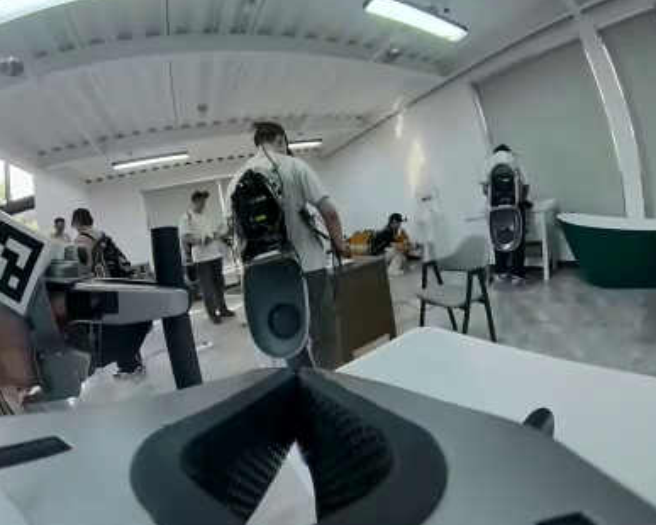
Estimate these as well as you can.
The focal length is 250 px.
Along the camera's viewing axis, point (261, 141) is 124 centimeters out.
In camera coordinates, point (451, 197) has a depth of 349 centimeters.
Between point (229, 95) and point (361, 302), the greater distance from the camera belongs to point (229, 95).
Relative to the camera, point (416, 173) sits at a depth of 391 centimeters.
The range from the camera to point (290, 232) is 116 centimeters.
Measured from the camera, point (217, 73) is 216 centimeters away.
Straight-line distance, point (451, 197) to point (361, 302): 267 centimeters.
